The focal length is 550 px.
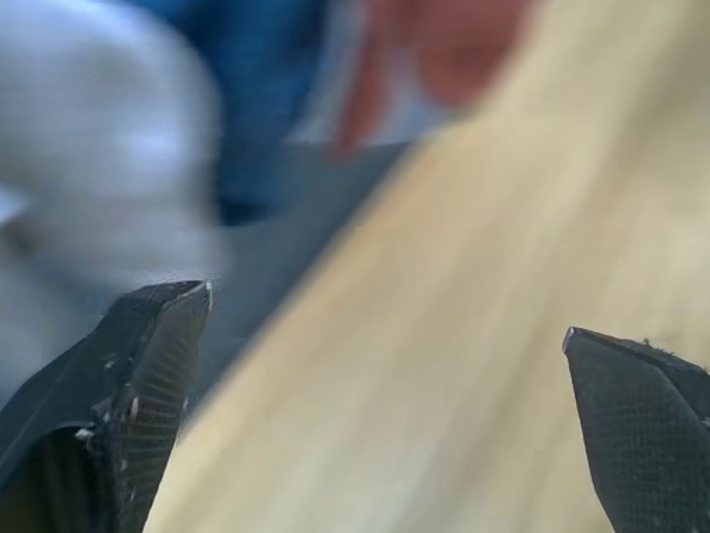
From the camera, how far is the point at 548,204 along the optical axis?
36.4cm

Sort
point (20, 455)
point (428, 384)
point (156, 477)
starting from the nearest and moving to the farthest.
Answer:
point (20, 455) < point (156, 477) < point (428, 384)

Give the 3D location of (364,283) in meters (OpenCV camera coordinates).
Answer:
(0.006, 0.011, 0.332)

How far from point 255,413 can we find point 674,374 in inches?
9.62

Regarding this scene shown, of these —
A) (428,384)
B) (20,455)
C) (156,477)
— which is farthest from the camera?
(428,384)

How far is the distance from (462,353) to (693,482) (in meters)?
0.238

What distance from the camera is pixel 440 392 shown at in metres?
0.291

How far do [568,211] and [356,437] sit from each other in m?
0.204

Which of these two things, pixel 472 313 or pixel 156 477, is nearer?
pixel 156 477

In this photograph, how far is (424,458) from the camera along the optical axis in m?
0.271

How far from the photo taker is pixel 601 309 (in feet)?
1.036

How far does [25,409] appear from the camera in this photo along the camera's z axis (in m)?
0.061

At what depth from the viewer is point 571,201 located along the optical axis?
0.365 m

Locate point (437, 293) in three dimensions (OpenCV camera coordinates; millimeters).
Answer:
(49, 16, 327)

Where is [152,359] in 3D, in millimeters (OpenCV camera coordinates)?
(-27, 12, 72)

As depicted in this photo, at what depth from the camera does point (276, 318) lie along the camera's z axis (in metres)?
0.321

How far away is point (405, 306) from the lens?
32.3 centimetres

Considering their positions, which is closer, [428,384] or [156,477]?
[156,477]

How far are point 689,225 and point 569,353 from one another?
11.90 inches

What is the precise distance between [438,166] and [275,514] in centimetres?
24.7

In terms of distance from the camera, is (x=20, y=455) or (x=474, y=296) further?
(x=474, y=296)

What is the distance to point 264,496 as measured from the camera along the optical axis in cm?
26.5

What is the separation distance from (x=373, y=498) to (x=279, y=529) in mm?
47
